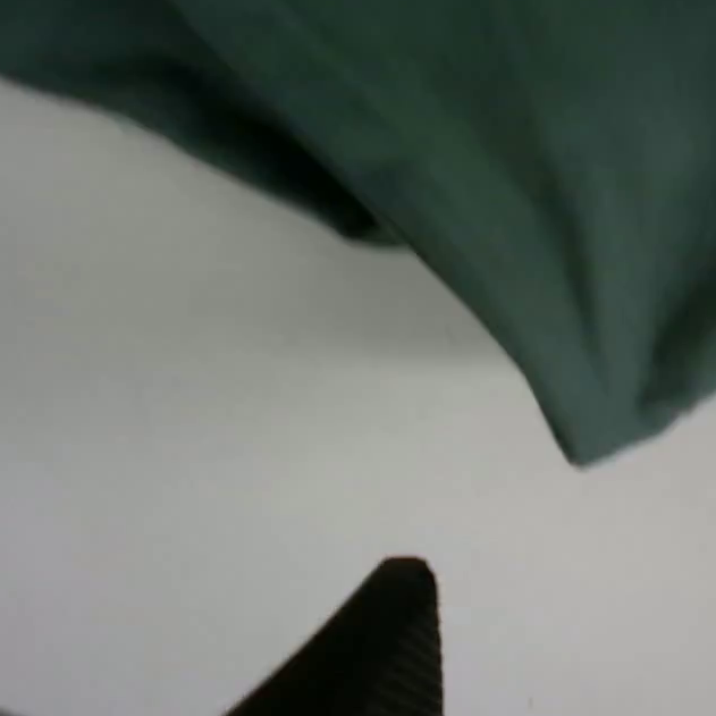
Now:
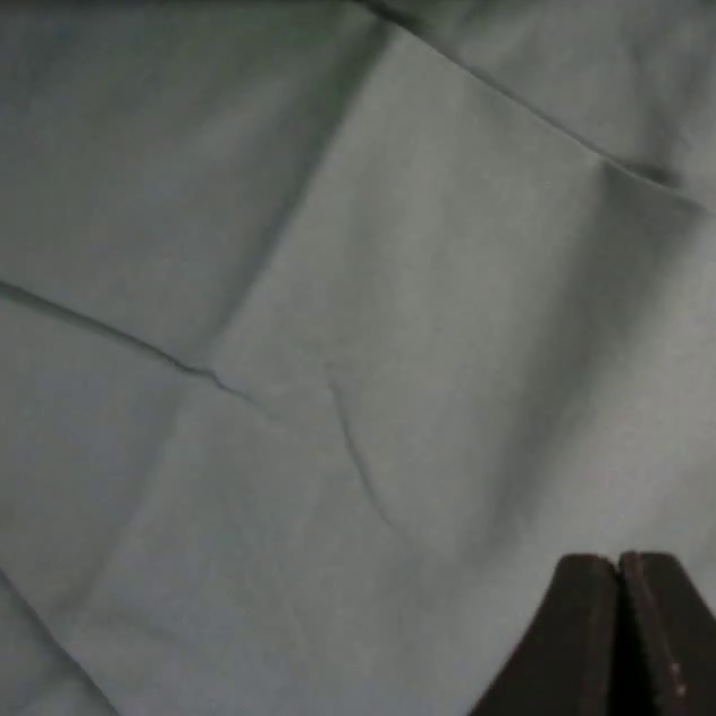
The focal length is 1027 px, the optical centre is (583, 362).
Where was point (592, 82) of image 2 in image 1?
out of view
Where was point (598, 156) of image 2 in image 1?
out of view
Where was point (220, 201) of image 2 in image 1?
out of view
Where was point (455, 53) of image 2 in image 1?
out of view
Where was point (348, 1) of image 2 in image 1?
out of view
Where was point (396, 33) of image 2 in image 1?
out of view
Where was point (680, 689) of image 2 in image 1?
on the gripper
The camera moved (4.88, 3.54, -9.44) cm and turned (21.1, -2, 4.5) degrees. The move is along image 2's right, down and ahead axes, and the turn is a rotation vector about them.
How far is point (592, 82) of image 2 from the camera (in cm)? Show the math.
Match in image 1: out of view, so can't triangulate
Depth by eye ≈ 26.5 cm
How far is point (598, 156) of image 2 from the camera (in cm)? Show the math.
Match in image 1: out of view, so can't triangulate
Depth by eye ≈ 26.5 cm
